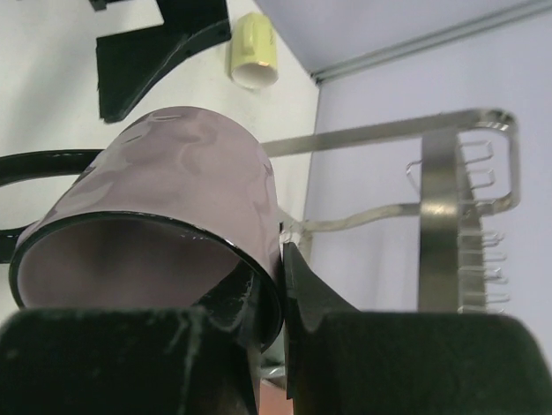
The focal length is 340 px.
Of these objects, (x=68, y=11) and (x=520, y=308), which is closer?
(x=68, y=11)

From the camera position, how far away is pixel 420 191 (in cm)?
30.0

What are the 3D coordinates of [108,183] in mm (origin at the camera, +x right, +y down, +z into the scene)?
(-49, -7, 100)

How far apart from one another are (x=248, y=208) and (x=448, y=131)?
271 mm

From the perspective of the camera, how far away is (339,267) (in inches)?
28.61

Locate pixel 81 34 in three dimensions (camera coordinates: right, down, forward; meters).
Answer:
(-0.230, -0.203, 0.402)

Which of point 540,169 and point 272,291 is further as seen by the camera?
point 540,169

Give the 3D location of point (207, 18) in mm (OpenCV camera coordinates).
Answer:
(-52, -142, 258)

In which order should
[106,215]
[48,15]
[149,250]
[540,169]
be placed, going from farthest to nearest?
[540,169] → [48,15] → [149,250] → [106,215]

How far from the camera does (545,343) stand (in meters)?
0.499

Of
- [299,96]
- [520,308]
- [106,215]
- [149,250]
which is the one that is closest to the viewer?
[106,215]

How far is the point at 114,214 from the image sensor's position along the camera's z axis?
0.088m

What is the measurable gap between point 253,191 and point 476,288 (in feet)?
1.420

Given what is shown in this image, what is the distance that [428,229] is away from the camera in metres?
0.280

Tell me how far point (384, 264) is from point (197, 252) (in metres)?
0.578

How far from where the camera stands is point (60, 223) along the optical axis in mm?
90

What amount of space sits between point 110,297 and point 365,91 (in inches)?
33.35

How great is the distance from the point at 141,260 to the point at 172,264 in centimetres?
1.4

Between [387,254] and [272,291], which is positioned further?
[387,254]

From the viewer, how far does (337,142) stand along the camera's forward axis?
385 mm

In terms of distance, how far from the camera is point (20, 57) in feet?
1.146

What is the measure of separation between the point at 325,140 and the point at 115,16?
0.317 metres

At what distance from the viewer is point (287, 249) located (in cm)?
13.1
